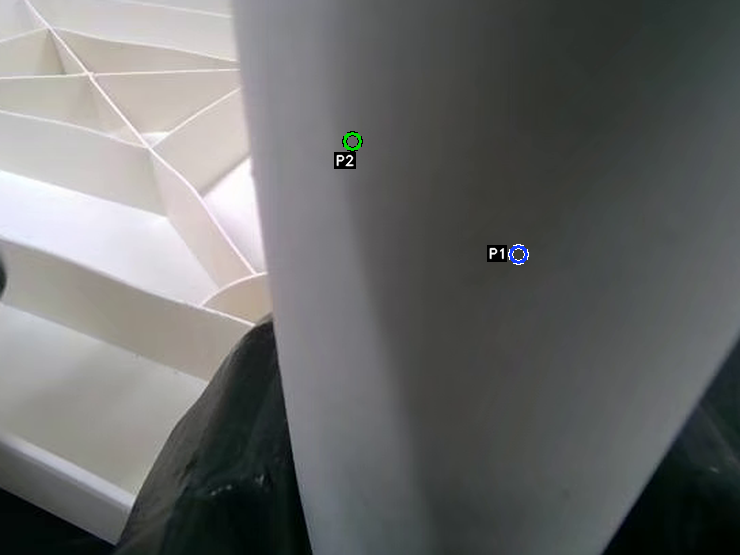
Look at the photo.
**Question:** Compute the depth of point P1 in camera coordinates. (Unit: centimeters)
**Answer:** 5.1 cm

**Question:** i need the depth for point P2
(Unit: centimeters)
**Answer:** 5.1 cm

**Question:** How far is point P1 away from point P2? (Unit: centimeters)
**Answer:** 1.9 cm

